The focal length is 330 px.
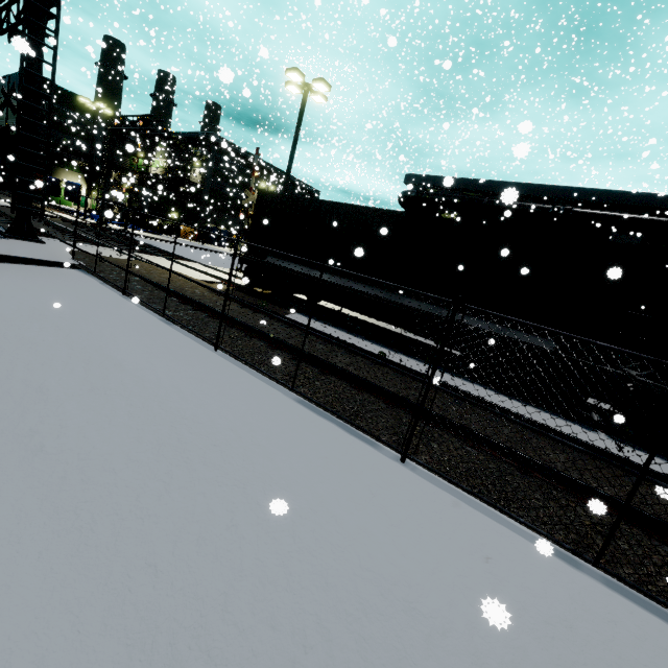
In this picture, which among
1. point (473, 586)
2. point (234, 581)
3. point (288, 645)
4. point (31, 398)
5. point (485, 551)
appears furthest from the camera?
point (31, 398)

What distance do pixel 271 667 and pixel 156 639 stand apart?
76 cm

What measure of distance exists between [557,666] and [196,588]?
8.46 ft

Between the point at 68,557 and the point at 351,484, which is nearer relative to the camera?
the point at 68,557

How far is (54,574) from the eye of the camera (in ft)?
7.66

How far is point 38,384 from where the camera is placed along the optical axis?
430 cm

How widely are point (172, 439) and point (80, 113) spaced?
63874 millimetres

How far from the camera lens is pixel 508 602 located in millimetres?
2691

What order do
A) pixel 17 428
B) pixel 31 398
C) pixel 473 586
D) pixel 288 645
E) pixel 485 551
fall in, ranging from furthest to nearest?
pixel 31 398, pixel 17 428, pixel 485 551, pixel 473 586, pixel 288 645

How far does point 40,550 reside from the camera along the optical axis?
247 cm

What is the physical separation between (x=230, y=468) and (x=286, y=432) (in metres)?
1.05

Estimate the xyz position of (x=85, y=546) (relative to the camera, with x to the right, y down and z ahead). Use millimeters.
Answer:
(-1916, 1635, 2570)

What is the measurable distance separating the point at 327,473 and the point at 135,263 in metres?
13.0

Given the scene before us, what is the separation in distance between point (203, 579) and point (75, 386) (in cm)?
321

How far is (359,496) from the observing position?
3.47 m

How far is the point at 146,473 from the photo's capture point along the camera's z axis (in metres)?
3.20

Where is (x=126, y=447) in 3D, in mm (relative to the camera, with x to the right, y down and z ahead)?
(-2141, 1170, 3451)

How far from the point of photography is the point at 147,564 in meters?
2.51

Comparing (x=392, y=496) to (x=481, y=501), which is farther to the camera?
(x=481, y=501)

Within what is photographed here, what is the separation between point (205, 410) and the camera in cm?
427

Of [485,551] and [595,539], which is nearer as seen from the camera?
[485,551]

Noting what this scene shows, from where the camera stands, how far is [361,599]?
7.86 feet

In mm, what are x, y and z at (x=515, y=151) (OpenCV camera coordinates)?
(2037, -2049, 3758)
